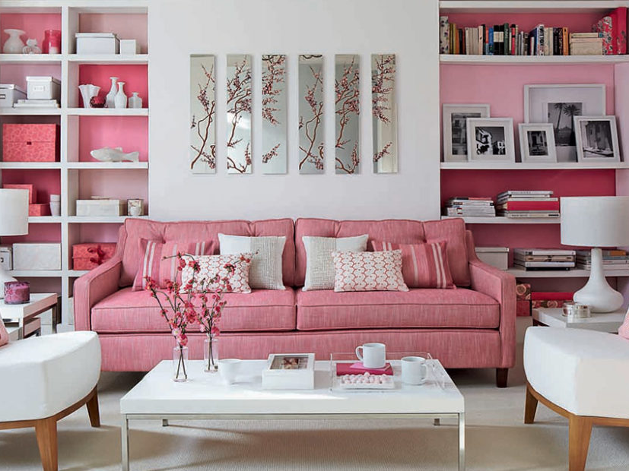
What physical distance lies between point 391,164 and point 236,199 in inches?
45.2

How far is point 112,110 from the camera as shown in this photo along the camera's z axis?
15.5 ft

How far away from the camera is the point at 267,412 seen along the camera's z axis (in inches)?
93.2

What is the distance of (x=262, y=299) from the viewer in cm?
368

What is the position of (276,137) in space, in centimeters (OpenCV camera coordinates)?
(-27, -71, 476)

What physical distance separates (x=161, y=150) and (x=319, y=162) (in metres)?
1.14

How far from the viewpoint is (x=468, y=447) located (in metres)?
2.79

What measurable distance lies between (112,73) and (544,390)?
12.6 ft

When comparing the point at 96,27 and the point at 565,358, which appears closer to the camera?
the point at 565,358

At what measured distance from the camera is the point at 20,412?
242 cm

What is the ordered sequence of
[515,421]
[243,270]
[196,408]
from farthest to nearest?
[243,270] → [515,421] → [196,408]

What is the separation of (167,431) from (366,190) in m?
2.43

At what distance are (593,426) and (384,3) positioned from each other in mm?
3162

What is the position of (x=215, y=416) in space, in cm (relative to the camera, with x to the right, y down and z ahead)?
(-35, 65, 237)

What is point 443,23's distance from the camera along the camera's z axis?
4857 mm

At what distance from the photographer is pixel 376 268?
3905 mm

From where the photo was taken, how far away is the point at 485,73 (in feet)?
16.7

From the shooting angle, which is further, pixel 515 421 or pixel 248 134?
pixel 248 134

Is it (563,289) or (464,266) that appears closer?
(464,266)

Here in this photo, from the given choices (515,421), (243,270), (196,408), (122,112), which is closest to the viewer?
(196,408)

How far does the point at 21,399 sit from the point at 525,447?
2.01 m

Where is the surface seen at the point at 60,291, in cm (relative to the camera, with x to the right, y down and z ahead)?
(-196, 43, 507)

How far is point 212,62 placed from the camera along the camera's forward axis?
4729mm
